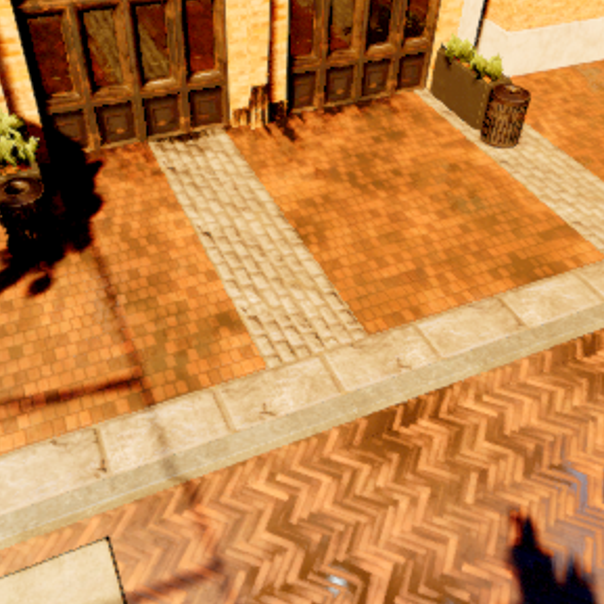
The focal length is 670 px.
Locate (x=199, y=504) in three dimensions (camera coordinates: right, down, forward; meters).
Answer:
(-0.97, 1.92, 6.41)

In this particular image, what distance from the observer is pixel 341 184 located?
10066 mm

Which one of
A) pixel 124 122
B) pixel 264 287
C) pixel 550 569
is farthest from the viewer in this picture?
pixel 124 122

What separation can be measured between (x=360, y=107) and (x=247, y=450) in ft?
23.9

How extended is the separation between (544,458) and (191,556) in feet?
12.0

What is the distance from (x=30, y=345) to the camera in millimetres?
7571

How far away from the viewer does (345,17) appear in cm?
1098

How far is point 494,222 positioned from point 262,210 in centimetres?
334

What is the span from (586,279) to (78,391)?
6425mm

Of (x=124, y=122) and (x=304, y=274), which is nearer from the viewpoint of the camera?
(x=304, y=274)

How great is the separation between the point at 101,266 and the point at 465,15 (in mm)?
7626

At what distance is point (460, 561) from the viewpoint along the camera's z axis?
6117 millimetres

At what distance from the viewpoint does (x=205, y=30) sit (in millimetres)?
10133

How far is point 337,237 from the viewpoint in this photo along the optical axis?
9.17 m

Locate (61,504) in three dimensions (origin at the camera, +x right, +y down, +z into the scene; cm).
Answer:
(-219, 185, 620)

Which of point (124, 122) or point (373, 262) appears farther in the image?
point (124, 122)

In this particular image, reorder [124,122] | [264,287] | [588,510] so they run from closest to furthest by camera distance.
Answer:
[588,510] < [264,287] < [124,122]

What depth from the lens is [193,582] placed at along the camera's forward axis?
5901 millimetres

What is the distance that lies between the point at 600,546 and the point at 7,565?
5370 millimetres

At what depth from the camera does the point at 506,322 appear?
8.09 m

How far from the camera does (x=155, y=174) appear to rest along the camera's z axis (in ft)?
33.1

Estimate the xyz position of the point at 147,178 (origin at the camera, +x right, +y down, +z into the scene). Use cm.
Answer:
(-231, -185, 998)

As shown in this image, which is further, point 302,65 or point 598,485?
point 302,65
